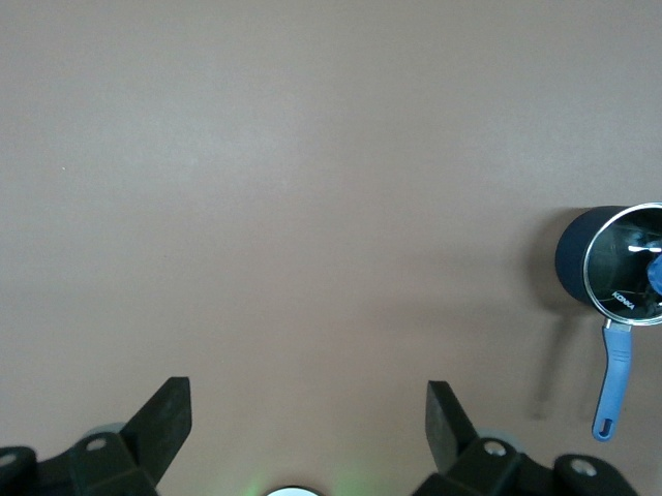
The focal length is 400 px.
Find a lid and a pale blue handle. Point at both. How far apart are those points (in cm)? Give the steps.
Lid: pixel (622, 266), depth ≈ 58.9 cm
Pale blue handle: pixel (617, 335), depth ≈ 56.3 cm
Gap in the image plane ≈ 10.1 cm
Depth gap = 58.9 - 56.3 = 2.6 cm
Total distance = √(gap in the image plane² + depth gap²) = √(10.1² + 2.6²) = 10.4 cm
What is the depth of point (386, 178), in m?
0.616
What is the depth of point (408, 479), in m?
0.686
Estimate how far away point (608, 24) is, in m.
0.582
